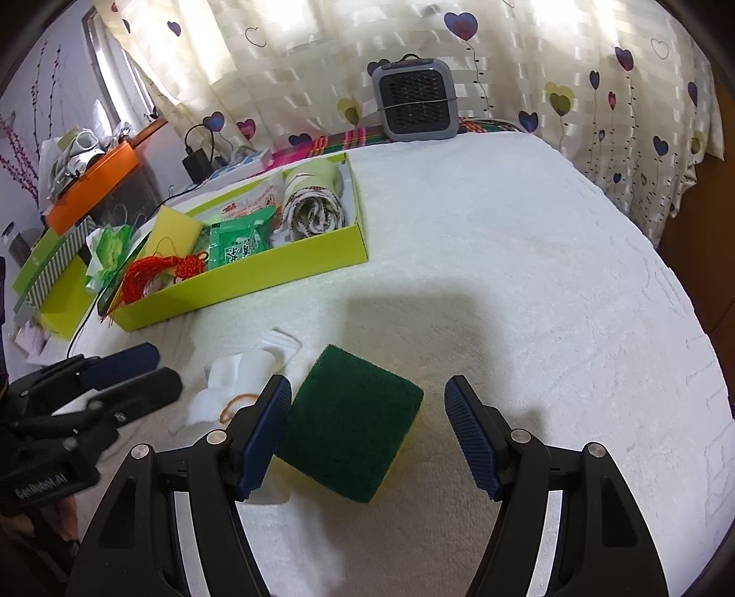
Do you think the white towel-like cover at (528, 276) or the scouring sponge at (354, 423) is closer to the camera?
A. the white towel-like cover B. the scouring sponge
B

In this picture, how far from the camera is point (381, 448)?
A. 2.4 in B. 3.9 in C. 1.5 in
B

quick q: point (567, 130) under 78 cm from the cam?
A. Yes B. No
A

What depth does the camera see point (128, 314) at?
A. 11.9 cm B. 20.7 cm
B

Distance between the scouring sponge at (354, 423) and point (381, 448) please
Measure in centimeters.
1.5 cm.

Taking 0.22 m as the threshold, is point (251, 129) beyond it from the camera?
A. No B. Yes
B

